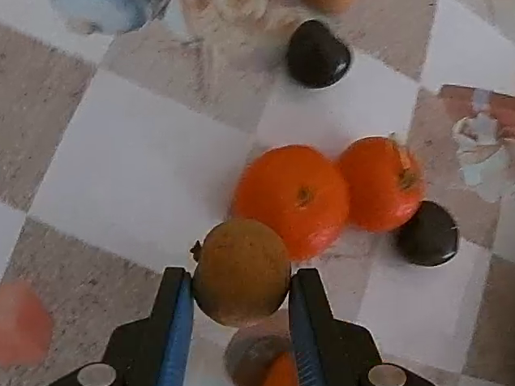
Question: Jaw opening for the tan round fruit located at (242, 276) (cm)?
Answer: 2.2 cm

Question: What's the distance from my viewpoint to the dark fruit located at (427, 240) (cm)?
Answer: 19.2 cm

Question: For this image, determine the depth of the small orange located at (386, 178). Measure in cm.
Answer: 17.7 cm

Question: Estimate the distance between the camera and the tan round fruit located at (242, 276). Measure in cm.
Answer: 10.9 cm

